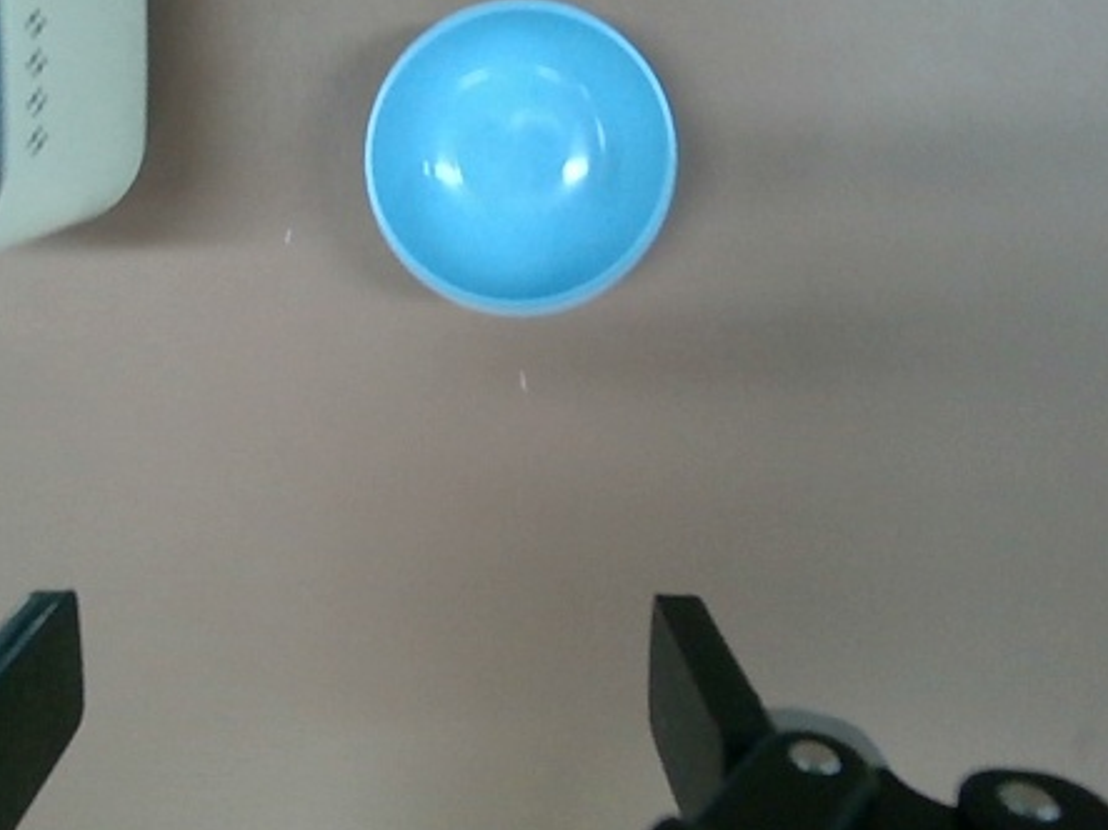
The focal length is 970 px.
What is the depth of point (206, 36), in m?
0.468
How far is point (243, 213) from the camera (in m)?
0.484
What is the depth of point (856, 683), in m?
0.525
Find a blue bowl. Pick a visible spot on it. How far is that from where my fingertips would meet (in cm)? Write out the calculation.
Where the fingertips would meet: at (364, 652), depth ~ 16.4 cm
Blue bowl: at (521, 131), depth ~ 45.2 cm
Ahead = object depth - fingertip depth = 45.2 - 16.4 = 28.8 cm
Right of the fingertips ~ 5.5 cm
Down from the fingertips ~ -13.4 cm
Total distance = sqrt(ahead**2 + right**2 + down**2) = sqrt(28.8**2 + 5.5**2 + (-13.4)**2) = 32.2 cm
